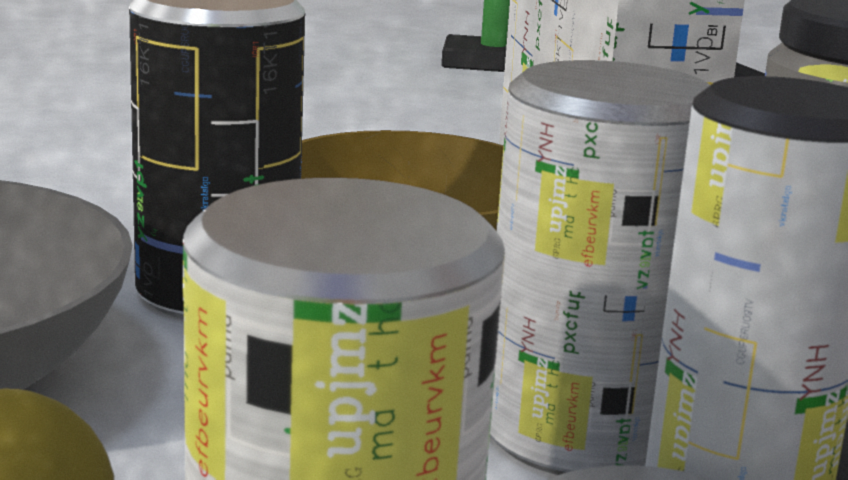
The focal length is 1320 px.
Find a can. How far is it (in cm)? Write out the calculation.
Pixel: (207, 119)
Endpoints: (132, 159), (301, 159)
Apparent span = 301 - 132 = 169 px
True span ≈ 6.4 cm
Distance from the camera = focal length · true span / apparent span = 1320 · 6.4 / 169 = 50.0 cm
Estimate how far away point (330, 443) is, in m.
0.28
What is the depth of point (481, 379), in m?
0.30
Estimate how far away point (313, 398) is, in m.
0.28
